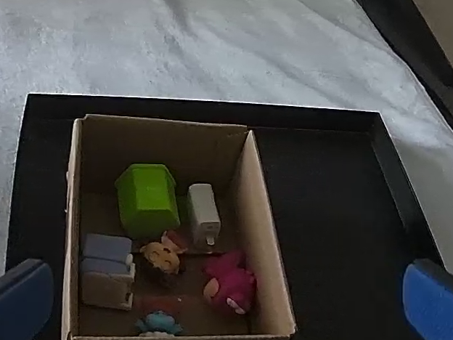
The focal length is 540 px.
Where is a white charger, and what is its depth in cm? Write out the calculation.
Pixel: (201, 212)
Endpoints: (200, 182), (208, 251)
Apparent size = sqrt((208 - 200)**2 + (251 - 182)**2) = 69 px
True size ~ 6.0 cm
Depth = focal length * true size / apparent size = 540 * 6.0 / 69 = 47.0 cm
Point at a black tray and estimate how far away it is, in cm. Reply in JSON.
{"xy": [345, 225], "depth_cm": 52.5}
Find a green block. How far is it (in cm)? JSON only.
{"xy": [148, 197], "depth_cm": 43.1}
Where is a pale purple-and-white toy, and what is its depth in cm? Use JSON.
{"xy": [107, 270], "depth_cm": 37.7}
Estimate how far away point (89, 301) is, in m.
0.386
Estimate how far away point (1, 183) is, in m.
0.466
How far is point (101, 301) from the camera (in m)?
0.386
